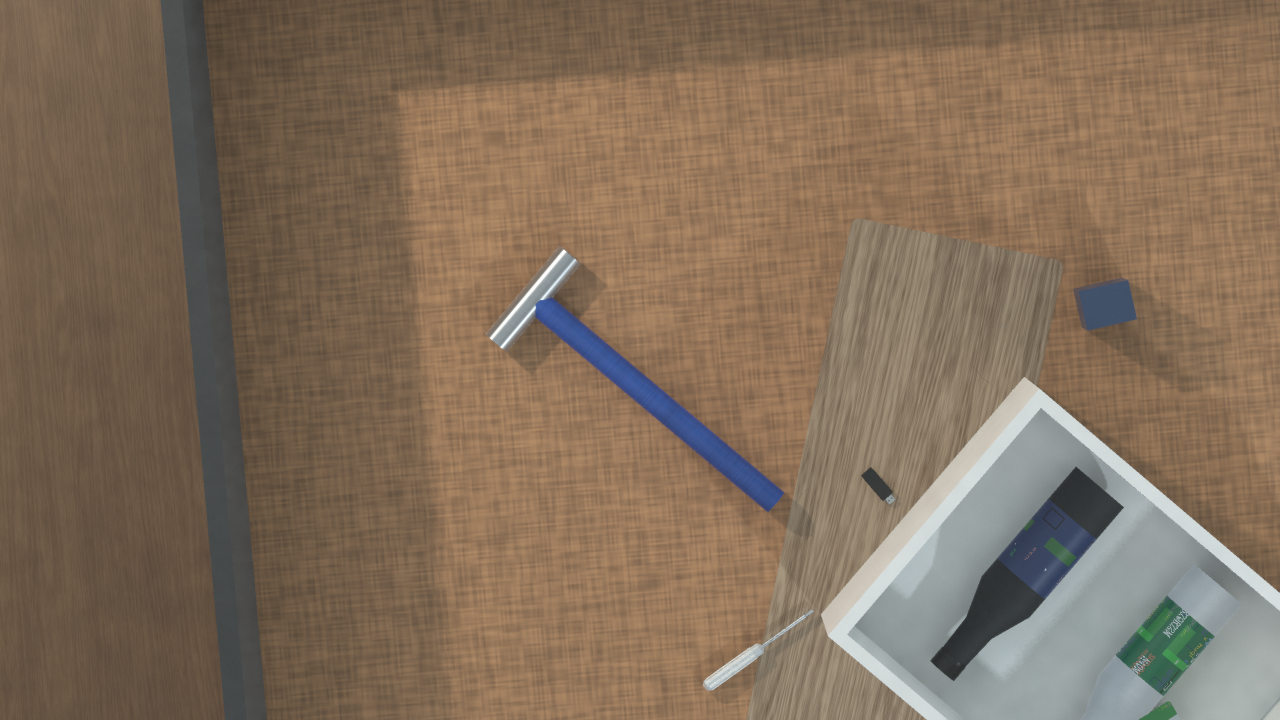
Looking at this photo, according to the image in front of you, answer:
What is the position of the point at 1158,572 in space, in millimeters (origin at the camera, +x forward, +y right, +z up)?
(4305, 497, -204)

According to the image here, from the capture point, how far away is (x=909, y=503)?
4.30 metres

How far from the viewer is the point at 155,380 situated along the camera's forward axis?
5.16m

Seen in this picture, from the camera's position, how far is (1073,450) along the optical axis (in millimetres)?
4298

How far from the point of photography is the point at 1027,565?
13.928 ft

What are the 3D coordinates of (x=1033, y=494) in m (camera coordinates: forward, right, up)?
(4.300, 0.377, -0.129)

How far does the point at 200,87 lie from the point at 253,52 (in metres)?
0.11

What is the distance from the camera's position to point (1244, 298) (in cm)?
429.2

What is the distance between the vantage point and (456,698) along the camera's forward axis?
14.164ft

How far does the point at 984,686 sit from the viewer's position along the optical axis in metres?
4.31

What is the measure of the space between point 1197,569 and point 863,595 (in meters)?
0.35

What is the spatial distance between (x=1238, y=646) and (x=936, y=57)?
0.64 metres

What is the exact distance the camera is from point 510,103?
4282mm

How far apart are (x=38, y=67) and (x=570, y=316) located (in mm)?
1102
